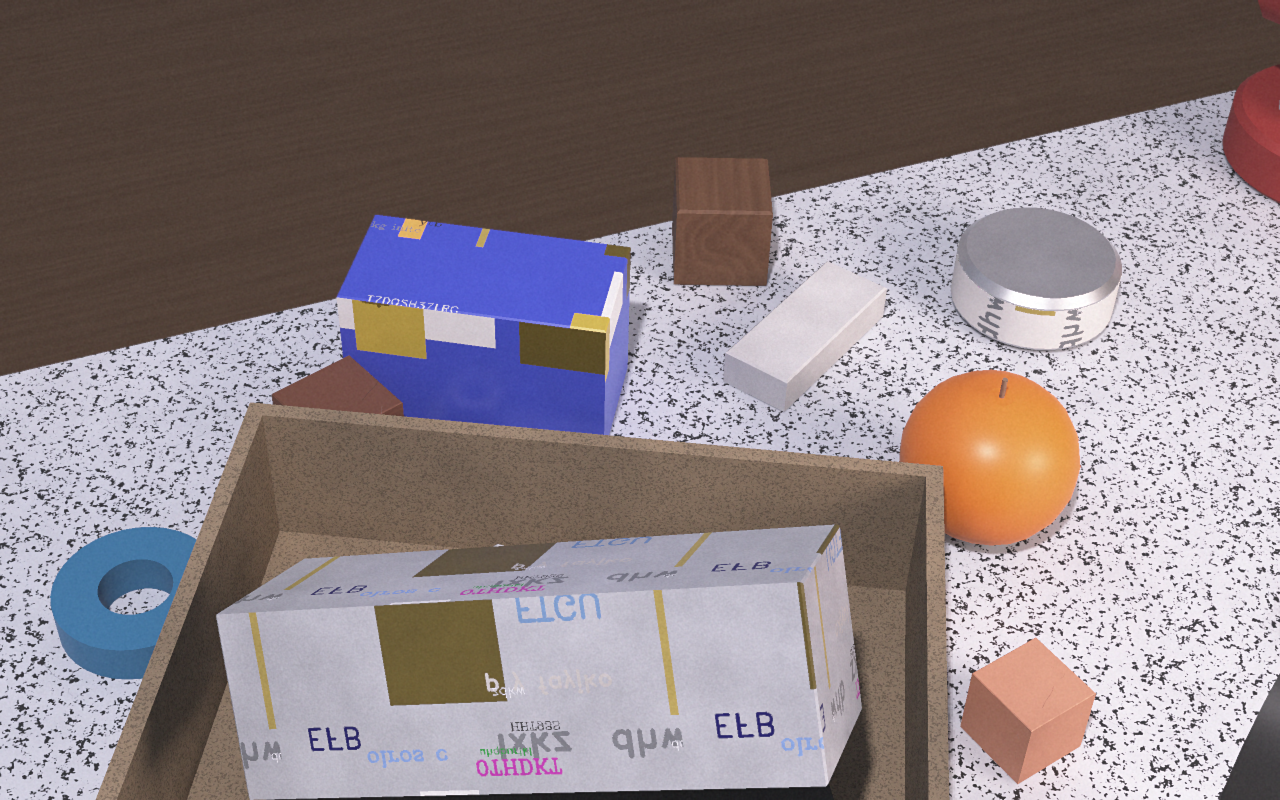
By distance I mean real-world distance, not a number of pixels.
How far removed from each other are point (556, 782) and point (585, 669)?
4.2 centimetres

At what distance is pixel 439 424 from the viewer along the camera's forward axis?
807 mm

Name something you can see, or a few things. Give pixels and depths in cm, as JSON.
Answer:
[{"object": "block", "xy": [721, 221], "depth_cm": 97.2}]

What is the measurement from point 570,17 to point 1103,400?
1.856 meters

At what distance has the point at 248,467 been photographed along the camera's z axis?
794 millimetres

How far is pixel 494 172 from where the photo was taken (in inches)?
94.44

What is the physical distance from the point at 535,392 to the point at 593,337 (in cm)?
4.8

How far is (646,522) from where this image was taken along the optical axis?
82.8cm

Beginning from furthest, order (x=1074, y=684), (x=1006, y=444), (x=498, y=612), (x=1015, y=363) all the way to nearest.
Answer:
(x=1015, y=363), (x=1006, y=444), (x=1074, y=684), (x=498, y=612)

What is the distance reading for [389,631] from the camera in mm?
637

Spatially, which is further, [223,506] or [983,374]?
[983,374]

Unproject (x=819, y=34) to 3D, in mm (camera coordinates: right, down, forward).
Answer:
(255, -520, 2666)

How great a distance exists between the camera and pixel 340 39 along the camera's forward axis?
262.5 cm

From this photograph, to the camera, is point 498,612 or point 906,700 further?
point 906,700

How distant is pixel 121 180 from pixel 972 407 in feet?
5.765

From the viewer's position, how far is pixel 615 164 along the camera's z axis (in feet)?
7.934

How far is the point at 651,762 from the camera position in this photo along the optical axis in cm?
62.0

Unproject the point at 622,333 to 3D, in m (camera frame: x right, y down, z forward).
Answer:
(-0.009, -0.032, 0.911)
